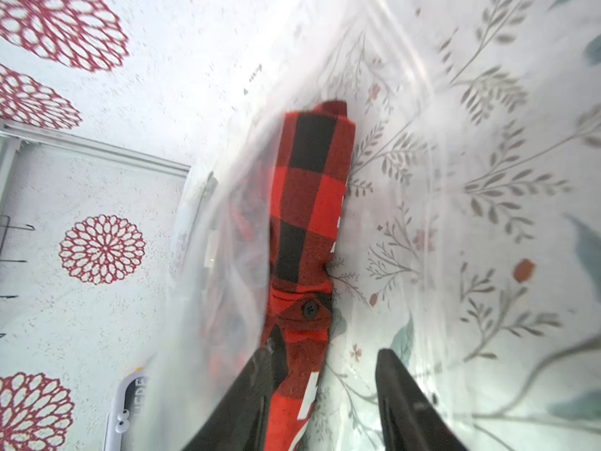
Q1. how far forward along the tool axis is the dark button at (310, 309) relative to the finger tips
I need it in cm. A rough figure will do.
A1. Estimated 8 centimeters.

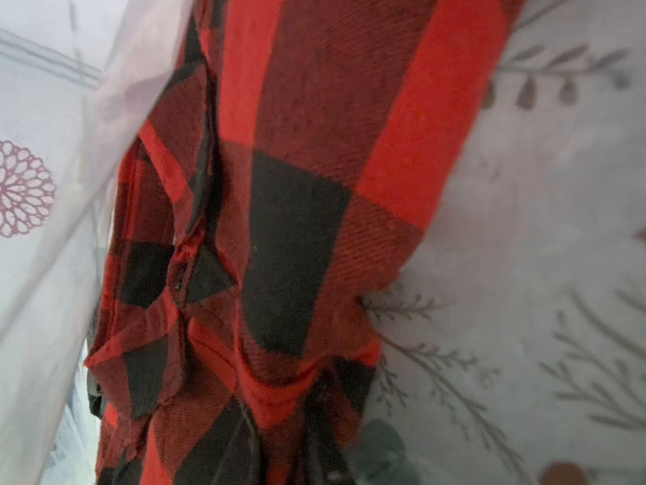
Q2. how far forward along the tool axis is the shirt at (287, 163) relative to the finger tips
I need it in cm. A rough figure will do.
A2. Estimated 1 centimeter.

